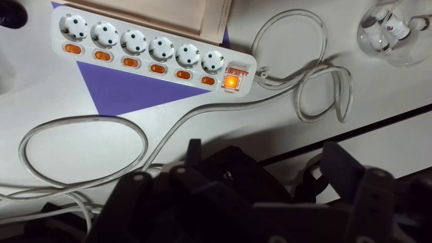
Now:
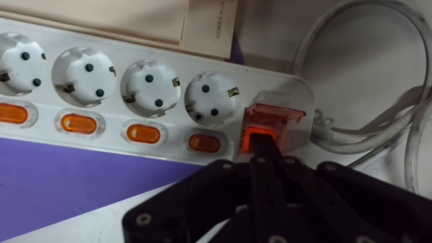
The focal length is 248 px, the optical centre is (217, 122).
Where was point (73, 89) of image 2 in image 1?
[153, 52]
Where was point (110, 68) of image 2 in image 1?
[171, 45]
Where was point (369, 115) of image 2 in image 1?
[288, 72]
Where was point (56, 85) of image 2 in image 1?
[148, 51]
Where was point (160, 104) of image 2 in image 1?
[189, 61]
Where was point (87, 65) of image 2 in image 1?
[159, 42]
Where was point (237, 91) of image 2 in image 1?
[223, 59]
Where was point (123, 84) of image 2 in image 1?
[175, 52]
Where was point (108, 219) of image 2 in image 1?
[162, 110]
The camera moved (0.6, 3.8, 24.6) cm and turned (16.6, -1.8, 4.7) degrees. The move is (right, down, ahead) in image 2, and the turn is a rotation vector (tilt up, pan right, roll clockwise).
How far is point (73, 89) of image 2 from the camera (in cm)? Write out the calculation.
Same point in image 1: (153, 52)
Lens distortion: small
Without the rotation = (153, 52) rotated by (-16.6, 1.8, -4.7) degrees = (161, 131)
Shift in x = 161 - 73 = 88 px
Pixels from centre = 161 - 217 = -56 px
Depth = (focal length × move right - pixels from centre × move ahead) / shift = (248 × 0.6 - (-56) × 24.6) / 88 = (148.8 - (-1377.6)) / 88 = 1526.4 / 88 = 17.3 cm
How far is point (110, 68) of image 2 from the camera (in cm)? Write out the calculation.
Same point in image 1: (171, 45)
Lens distortion: small
Without the rotation = (171, 45) rotated by (-16.6, 1.8, -4.7) degrees = (178, 123)
Shift in x = 178 - 110 = 68 px
Pixels from centre = 178 - 217 = -39 px
Depth = (focal length × move right - pixels from centre × move ahead) / shift = (248 × 0.6 - (-39) × 24.6) / 68 = (148.8 - (-959.4)) / 68 = 1108.2 / 68 = 16.3 cm
